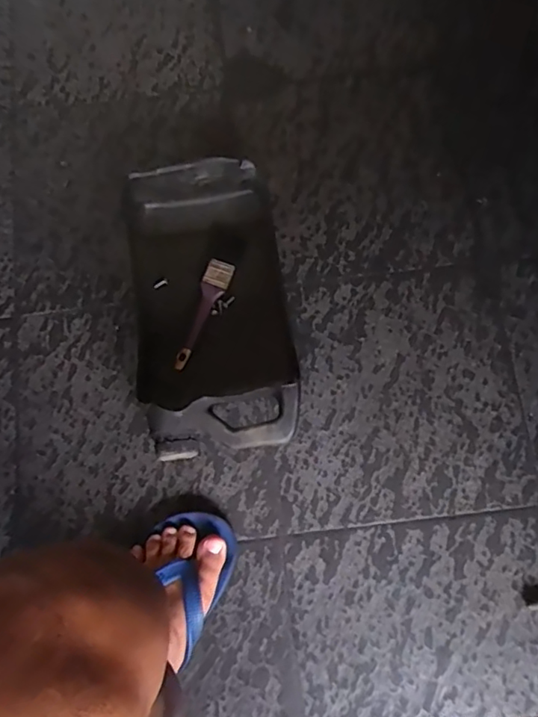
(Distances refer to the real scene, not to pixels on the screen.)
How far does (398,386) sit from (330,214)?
0.234 m

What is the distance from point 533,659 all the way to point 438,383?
0.307m

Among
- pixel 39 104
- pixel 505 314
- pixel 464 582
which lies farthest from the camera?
pixel 39 104

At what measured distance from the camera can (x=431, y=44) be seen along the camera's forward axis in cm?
76.5

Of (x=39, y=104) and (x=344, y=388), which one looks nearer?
(x=344, y=388)

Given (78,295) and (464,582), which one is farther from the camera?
(78,295)

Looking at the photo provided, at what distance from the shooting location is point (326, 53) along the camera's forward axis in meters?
0.770

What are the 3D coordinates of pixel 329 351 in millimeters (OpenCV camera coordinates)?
(73, -9, 675)

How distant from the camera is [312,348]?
675mm

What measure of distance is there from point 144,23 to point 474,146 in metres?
0.480

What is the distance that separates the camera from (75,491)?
2.120 feet

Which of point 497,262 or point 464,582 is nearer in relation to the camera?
point 464,582

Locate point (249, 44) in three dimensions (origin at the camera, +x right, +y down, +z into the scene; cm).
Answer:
(-2.7, -43.0, 76.5)

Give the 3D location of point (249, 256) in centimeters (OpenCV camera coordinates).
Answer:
(-2.4, -12.6, 68.9)

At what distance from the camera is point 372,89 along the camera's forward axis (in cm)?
74.9

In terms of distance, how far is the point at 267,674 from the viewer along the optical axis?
598mm

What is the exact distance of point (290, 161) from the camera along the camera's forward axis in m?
0.729

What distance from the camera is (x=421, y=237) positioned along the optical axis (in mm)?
701

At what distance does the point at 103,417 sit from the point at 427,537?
0.397 meters

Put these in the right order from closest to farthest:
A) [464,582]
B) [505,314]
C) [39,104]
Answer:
1. [464,582]
2. [505,314]
3. [39,104]

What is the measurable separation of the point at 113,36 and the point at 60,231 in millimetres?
293

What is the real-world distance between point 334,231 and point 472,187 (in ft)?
0.607

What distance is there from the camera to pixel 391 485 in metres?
0.638
